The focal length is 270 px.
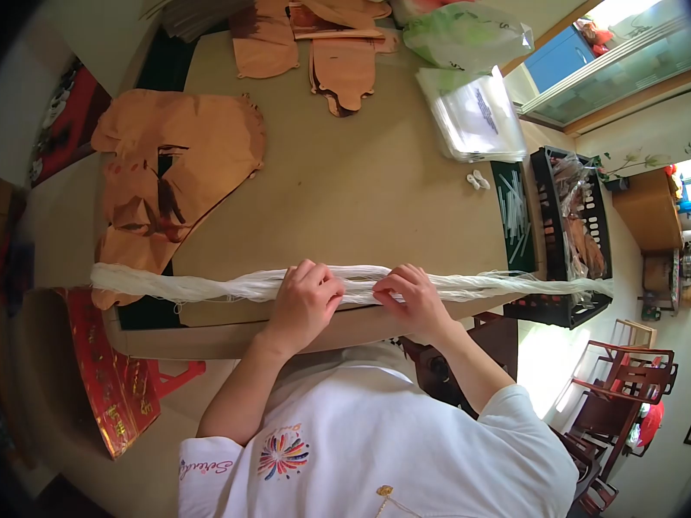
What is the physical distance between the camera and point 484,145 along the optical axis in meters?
0.431

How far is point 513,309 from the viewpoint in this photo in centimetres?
66.5

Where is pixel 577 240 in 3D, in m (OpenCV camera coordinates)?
(0.703, -0.054, 0.578)

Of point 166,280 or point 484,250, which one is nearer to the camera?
point 166,280

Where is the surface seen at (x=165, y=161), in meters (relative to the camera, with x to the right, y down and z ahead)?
(-0.305, -0.161, 0.348)

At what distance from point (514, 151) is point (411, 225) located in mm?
304

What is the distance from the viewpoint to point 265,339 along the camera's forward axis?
295 mm

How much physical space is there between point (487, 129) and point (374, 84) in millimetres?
245

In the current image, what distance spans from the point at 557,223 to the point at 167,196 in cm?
78.3

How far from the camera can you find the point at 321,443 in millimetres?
231

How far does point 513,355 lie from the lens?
82.1 cm

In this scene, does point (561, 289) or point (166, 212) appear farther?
point (561, 289)

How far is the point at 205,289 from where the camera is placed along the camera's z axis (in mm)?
341

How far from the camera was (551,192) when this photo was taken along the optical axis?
0.469m

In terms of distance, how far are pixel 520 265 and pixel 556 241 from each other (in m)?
0.137

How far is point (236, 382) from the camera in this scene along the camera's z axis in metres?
0.290

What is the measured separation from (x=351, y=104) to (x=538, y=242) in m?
0.491

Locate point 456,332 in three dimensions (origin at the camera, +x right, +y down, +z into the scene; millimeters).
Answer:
(153, 103, 338)

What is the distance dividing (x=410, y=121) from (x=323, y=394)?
1.533ft

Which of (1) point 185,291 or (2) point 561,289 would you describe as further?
(2) point 561,289

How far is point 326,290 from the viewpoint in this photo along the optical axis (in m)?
0.320
